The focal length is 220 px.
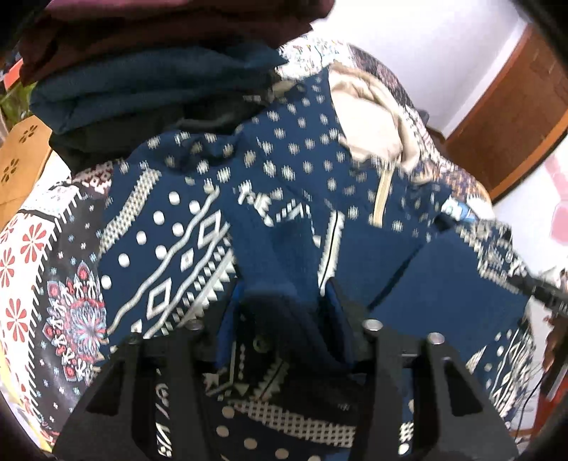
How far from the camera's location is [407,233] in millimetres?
193

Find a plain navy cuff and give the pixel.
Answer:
(280, 283)

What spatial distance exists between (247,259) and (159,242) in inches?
2.42

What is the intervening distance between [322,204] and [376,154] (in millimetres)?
98

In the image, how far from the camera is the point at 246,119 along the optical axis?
179 mm

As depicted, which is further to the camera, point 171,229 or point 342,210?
point 342,210

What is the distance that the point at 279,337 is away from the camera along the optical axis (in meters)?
0.103

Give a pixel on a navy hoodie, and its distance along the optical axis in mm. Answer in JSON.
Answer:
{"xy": [284, 159], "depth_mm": 180}

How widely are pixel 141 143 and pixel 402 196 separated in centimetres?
26.5

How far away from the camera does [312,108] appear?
0.215 meters

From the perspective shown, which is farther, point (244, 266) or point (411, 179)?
point (411, 179)

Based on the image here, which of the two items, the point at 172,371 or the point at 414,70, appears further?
the point at 414,70

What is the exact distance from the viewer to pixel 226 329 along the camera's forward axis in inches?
3.01

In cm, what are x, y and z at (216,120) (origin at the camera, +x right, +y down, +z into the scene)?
(-5.8, -9.3, 16.2)

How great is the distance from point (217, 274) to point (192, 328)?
0.061 metres

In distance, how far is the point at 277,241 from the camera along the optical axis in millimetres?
143

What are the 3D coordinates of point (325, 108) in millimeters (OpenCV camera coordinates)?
(48, -141, 222)

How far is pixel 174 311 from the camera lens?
0.376ft

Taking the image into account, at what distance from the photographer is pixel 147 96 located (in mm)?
127
